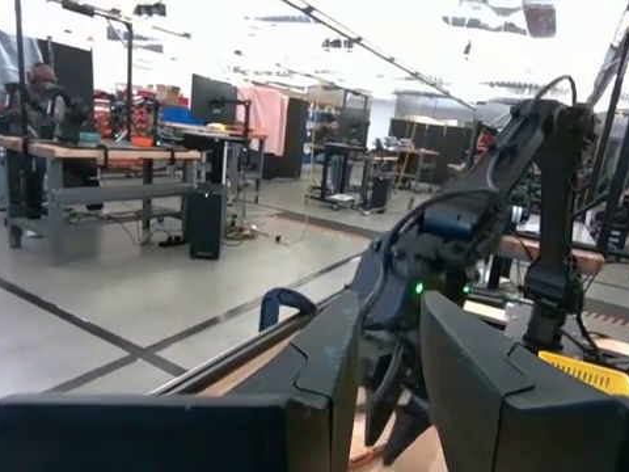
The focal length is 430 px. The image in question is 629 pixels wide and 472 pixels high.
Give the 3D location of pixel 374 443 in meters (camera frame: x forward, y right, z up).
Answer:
(0.433, 0.062, -0.216)

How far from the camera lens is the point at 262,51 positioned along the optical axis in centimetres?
560.7

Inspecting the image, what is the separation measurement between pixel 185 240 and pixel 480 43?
13.930 feet

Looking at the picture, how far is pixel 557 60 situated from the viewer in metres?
4.837

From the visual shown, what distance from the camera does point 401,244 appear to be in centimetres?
36.5

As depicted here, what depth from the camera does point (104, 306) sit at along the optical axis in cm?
279.3

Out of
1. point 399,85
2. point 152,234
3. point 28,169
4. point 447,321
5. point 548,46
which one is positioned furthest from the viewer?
point 399,85

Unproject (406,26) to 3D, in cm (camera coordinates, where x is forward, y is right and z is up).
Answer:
(531.2, 118.3, 266.4)

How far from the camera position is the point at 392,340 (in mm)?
356

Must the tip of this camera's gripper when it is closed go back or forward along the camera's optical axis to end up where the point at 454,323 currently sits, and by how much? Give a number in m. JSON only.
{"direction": "back", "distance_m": 0.027}

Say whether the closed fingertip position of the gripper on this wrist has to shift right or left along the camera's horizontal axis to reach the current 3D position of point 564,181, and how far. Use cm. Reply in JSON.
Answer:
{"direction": "right", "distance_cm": 31.7}

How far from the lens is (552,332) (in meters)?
0.662

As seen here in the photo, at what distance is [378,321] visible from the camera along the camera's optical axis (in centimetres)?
35.1

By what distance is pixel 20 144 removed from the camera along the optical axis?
3334mm

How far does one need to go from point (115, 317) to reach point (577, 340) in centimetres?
259.2

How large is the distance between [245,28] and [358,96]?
1659mm

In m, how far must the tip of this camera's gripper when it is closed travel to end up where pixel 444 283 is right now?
0.290

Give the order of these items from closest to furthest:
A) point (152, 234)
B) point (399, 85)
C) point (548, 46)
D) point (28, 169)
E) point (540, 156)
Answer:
1. point (540, 156)
2. point (28, 169)
3. point (152, 234)
4. point (548, 46)
5. point (399, 85)

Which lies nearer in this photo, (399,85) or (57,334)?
(57,334)

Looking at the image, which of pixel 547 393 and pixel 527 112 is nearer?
pixel 547 393

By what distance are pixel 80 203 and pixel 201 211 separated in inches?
35.61

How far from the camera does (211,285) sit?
3305mm

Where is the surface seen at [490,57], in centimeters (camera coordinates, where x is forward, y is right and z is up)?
(516.6, 223.1, 226.4)

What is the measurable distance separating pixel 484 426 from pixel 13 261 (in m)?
4.071

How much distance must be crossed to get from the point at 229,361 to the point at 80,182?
11.357 feet

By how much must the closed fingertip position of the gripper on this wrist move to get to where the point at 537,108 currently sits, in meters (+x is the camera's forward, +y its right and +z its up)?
(0.353, 0.235, 0.166)

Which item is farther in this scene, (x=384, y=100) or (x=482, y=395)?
(x=384, y=100)
